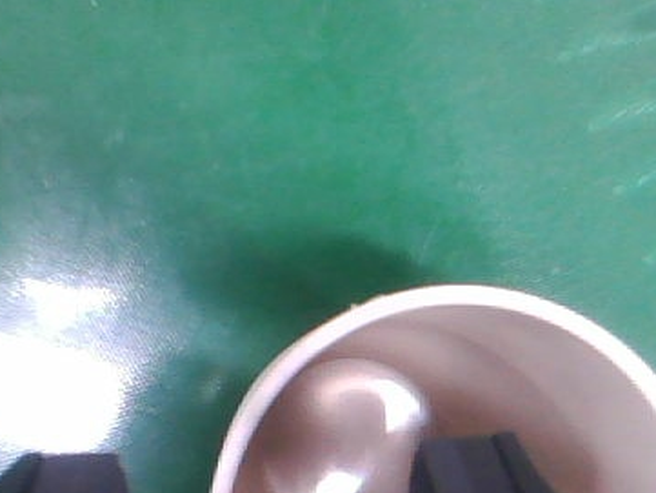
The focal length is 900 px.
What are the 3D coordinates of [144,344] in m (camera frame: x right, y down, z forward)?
(-0.048, 0.026, 0.235)

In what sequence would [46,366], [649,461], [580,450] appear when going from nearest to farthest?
[649,461] < [580,450] < [46,366]

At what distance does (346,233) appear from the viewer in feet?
0.80

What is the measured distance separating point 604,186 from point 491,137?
0.112 ft

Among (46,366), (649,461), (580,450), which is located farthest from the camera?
(46,366)

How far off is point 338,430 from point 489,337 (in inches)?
2.64

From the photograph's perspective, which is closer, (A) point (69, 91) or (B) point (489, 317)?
(B) point (489, 317)

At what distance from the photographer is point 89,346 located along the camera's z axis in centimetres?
23.3

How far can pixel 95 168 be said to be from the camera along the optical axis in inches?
9.37

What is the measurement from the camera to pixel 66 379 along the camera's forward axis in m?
0.23

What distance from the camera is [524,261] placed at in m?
0.25

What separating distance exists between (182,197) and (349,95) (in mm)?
54

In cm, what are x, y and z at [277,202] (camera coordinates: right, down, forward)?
(-1.4, -1.2, 24.3)

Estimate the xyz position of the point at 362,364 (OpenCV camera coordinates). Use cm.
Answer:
(0.9, 3.1, 23.2)

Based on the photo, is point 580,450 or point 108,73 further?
point 108,73

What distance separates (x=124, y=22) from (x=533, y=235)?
126 millimetres

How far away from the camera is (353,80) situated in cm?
25.0

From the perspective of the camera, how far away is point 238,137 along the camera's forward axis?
244 millimetres

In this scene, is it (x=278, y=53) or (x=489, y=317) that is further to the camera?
(x=278, y=53)

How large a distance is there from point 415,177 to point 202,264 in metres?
0.06

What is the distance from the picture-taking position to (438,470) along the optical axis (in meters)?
0.10

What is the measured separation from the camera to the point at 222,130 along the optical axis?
0.24 m

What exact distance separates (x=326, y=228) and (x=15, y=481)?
0.15m
